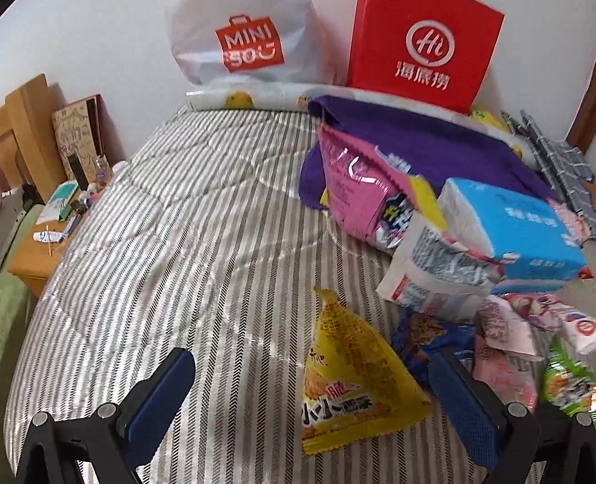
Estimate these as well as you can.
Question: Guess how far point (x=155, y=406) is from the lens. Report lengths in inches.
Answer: Close to 2.7in.

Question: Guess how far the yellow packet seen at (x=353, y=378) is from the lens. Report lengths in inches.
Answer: Close to 4.3in.

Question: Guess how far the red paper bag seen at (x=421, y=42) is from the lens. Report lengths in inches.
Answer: Close to 13.3in.

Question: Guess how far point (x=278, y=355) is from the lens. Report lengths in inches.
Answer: Close to 6.2in.

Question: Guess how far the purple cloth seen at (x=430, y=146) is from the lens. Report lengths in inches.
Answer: Close to 14.3in.

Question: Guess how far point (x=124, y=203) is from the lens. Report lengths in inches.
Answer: Close to 9.6in.

